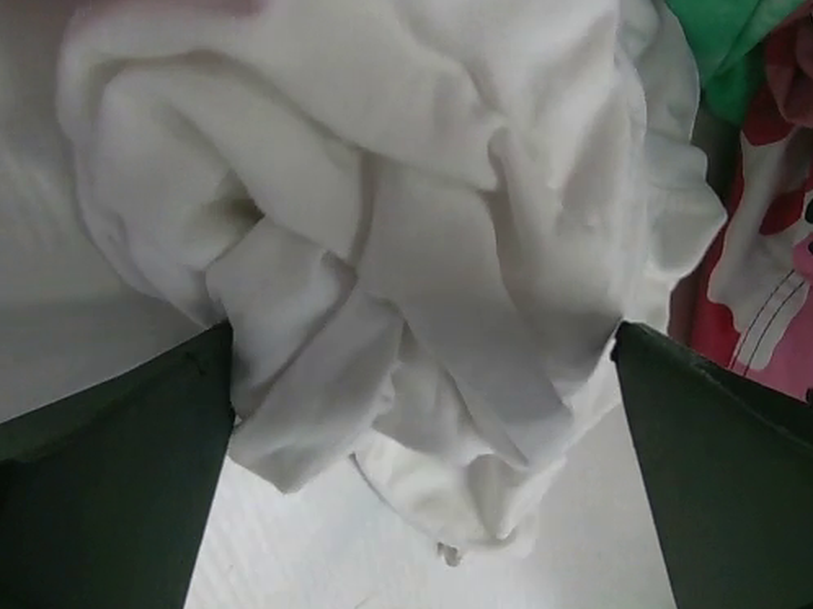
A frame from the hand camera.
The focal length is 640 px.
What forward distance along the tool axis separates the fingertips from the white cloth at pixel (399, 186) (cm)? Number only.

0.6

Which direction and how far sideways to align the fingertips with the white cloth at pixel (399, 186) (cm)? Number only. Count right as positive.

-0.5

